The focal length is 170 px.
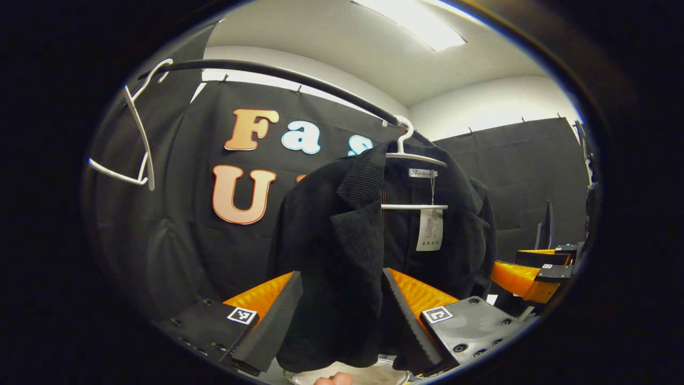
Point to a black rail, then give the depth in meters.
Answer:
(300, 78), 0.173 meters

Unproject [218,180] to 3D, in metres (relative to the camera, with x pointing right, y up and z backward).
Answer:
(-0.573, 0.075, -0.648)

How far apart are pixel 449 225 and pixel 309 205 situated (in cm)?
22.8

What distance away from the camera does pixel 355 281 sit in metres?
0.202

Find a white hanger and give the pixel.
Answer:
(413,155)

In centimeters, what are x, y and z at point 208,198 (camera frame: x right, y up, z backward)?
(-61.7, -1.8, -61.9)

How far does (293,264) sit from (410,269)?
197 mm

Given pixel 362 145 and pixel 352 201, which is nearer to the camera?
pixel 352 201

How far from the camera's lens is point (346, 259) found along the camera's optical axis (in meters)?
0.201

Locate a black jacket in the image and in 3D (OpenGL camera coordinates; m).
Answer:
(342, 224), at (0.001, -0.041, -0.200)

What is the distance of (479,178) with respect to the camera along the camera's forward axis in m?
1.025

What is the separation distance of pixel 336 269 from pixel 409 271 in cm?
13.3

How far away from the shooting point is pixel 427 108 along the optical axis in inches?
81.23

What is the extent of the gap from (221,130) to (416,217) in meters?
0.959

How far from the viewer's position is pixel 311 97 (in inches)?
40.54

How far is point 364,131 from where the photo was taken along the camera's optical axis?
1.144m

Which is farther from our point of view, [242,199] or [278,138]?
[278,138]

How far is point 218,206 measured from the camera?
0.634 meters

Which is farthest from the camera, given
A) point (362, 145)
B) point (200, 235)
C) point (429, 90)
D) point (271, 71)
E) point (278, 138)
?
point (429, 90)

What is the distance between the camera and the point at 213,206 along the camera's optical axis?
2.047 ft
